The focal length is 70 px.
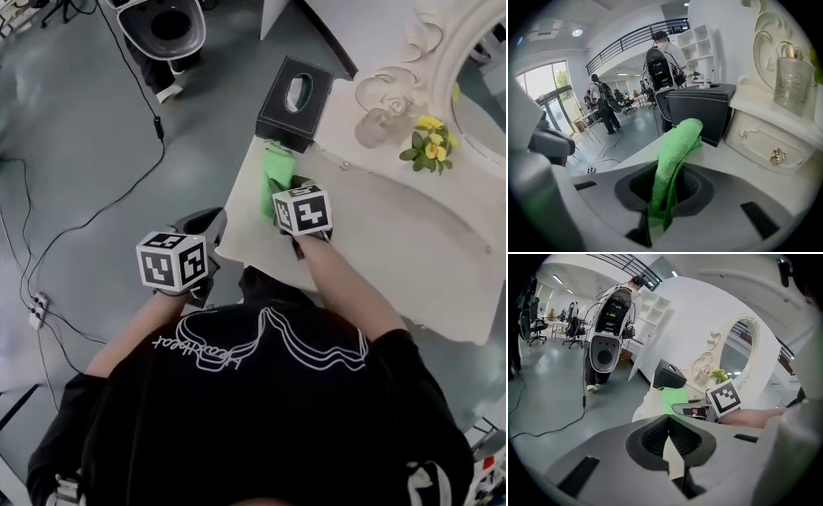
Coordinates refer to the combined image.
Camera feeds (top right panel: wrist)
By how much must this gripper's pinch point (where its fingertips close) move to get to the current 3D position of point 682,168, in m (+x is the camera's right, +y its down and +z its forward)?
(0.026, -0.006, -0.036)

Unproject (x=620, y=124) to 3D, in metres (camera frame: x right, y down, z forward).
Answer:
(-1.462, -0.005, 2.201)

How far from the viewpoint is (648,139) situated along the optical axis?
1373 millimetres

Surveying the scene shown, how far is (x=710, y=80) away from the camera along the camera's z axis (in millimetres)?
1226

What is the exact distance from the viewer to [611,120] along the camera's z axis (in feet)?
5.902

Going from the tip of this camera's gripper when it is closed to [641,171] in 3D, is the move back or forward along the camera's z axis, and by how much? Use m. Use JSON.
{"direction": "back", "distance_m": 0.039}

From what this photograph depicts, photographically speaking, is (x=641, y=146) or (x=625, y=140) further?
(x=625, y=140)

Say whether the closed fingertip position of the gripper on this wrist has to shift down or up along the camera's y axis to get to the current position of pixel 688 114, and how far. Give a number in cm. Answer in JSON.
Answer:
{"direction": "up", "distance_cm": 7.2}

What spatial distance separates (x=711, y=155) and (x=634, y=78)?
5.550 metres

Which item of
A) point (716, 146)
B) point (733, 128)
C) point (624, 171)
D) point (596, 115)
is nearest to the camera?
point (624, 171)

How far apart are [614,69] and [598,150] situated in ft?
13.440

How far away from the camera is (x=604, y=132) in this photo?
1.942 metres

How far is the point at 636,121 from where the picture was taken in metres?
2.163

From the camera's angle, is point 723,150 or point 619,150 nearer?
point 723,150

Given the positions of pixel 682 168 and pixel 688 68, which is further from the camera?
pixel 688 68

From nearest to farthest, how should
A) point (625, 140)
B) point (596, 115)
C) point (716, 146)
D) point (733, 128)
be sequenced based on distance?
1. point (733, 128)
2. point (716, 146)
3. point (625, 140)
4. point (596, 115)

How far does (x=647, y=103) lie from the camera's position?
141.00 inches

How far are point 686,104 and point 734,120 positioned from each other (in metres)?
0.086

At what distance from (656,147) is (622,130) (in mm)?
2022

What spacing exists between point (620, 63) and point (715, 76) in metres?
3.917

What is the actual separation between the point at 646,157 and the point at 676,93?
14.3 cm

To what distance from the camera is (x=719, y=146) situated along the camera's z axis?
0.121 meters

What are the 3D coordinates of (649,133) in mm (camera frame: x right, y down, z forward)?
(-316, 199, 1496)

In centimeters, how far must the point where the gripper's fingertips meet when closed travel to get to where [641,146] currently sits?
124.2

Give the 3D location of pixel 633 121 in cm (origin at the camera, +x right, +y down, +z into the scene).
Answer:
(-98.4, -9.7, 220.3)

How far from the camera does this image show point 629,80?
13.572 feet

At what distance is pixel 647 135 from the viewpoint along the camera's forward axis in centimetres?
146.8
